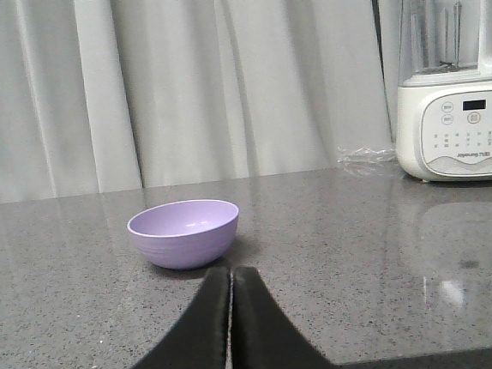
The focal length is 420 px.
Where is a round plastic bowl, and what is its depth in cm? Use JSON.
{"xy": [184, 236], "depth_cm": 44.8}
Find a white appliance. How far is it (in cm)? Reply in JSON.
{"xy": [453, 73], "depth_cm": 70.1}
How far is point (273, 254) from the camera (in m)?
0.521
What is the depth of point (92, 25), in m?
0.848
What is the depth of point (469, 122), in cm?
66.3
